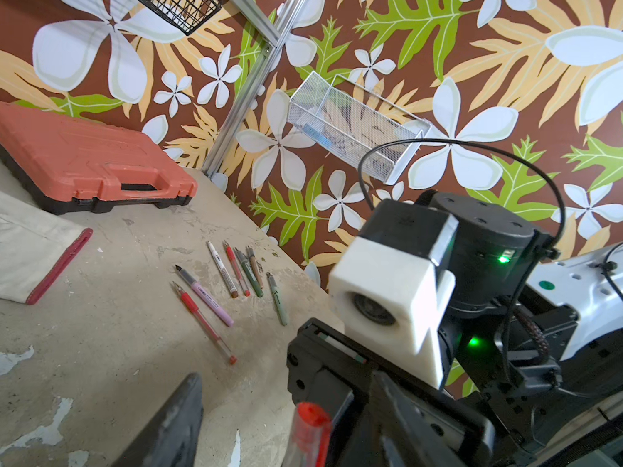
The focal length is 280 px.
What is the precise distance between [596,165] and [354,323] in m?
0.678

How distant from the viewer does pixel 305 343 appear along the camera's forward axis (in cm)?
15.7

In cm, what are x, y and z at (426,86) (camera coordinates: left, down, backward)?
(-24.7, -30.1, -63.4)

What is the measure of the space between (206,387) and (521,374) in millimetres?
293

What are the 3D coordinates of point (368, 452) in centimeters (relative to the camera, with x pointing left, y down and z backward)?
(-2.3, 8.4, -11.8)

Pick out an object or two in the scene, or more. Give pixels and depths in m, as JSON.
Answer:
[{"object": "red gel pen", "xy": [301, 460], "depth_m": 0.084}]

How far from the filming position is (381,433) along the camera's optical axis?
3.48 inches

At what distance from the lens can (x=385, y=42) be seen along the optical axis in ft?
2.148

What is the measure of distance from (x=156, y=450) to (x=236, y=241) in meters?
0.554

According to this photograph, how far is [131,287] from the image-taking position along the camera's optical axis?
337 mm

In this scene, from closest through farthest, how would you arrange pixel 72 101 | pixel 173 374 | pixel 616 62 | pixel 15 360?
pixel 15 360
pixel 173 374
pixel 72 101
pixel 616 62

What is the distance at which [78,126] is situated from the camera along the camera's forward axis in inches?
16.91

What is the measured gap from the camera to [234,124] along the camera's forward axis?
0.796 meters

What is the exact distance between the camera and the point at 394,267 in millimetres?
98

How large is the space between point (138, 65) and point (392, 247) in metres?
0.615

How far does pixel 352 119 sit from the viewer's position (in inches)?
27.41

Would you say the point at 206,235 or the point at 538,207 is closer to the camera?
the point at 206,235

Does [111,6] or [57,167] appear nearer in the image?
[57,167]
